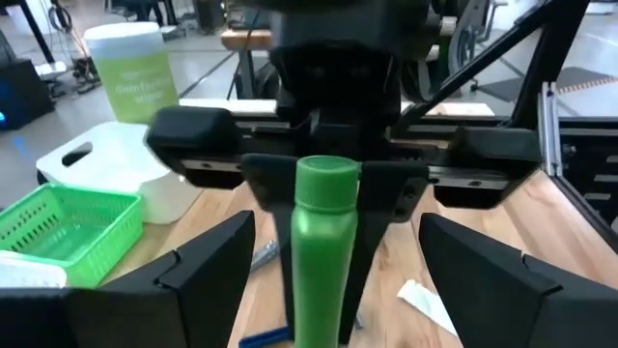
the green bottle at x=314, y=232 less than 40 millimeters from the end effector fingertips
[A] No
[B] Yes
[B] Yes
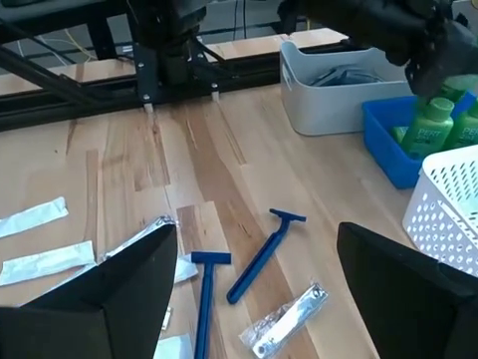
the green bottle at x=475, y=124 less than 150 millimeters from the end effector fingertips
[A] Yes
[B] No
[B] No
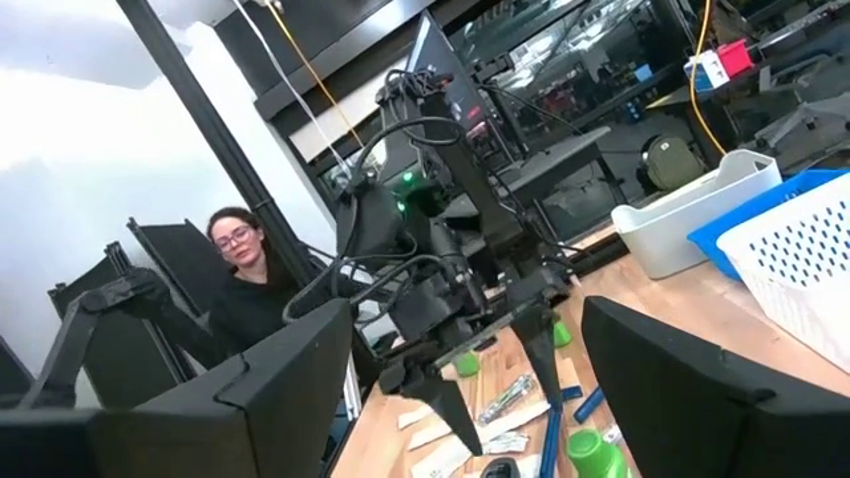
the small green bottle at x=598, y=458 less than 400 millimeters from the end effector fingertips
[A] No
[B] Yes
[B] Yes
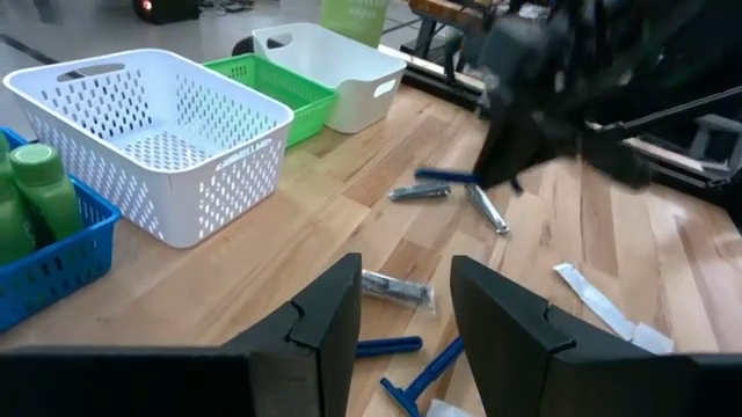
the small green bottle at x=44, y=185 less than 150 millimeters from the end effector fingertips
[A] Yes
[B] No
[B] No
